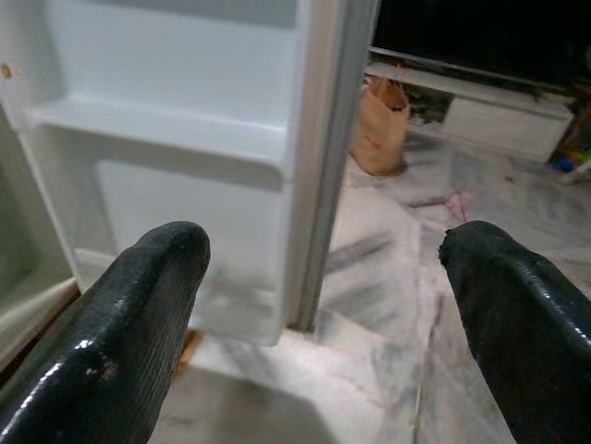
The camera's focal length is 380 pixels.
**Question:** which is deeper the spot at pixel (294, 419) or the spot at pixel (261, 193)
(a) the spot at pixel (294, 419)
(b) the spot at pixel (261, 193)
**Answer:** (a) the spot at pixel (294, 419)

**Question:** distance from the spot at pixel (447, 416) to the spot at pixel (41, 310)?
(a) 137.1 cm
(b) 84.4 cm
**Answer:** (b) 84.4 cm

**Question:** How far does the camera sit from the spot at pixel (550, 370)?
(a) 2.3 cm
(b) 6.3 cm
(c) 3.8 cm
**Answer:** (b) 6.3 cm

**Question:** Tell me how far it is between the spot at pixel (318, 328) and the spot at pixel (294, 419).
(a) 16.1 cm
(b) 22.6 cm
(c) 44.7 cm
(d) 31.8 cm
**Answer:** (b) 22.6 cm

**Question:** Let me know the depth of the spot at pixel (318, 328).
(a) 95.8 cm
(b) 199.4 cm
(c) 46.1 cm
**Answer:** (a) 95.8 cm

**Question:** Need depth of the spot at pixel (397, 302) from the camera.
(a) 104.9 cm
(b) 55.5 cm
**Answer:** (a) 104.9 cm

